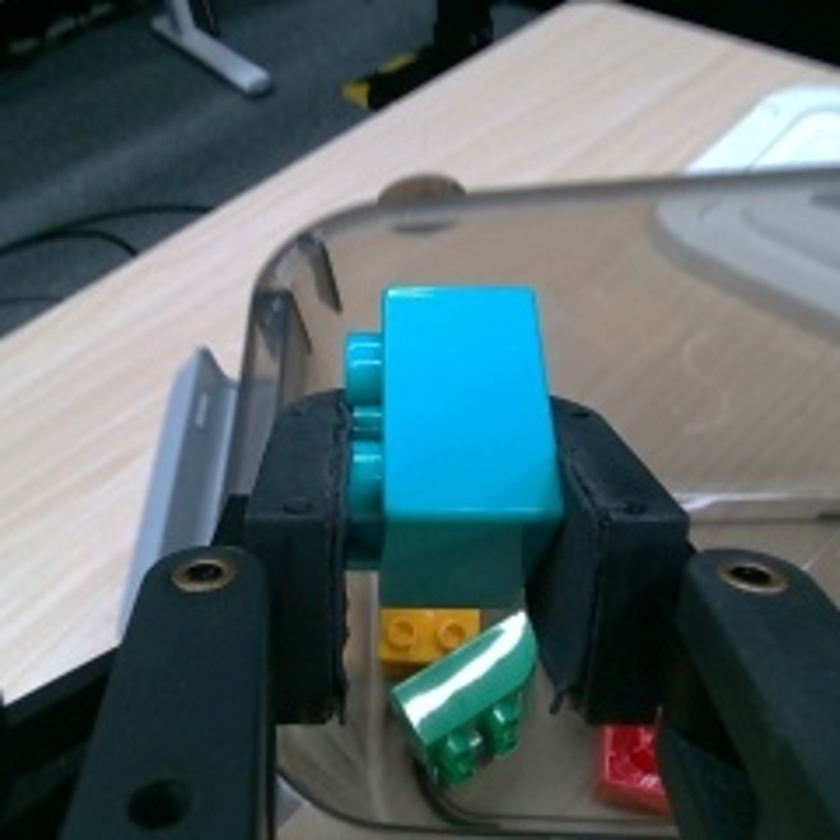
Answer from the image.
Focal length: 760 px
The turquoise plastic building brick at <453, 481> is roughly 2.4 cm across.
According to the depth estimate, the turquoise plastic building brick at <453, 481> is 8.8 cm from the camera.
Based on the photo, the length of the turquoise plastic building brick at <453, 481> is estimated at 4.3 cm.
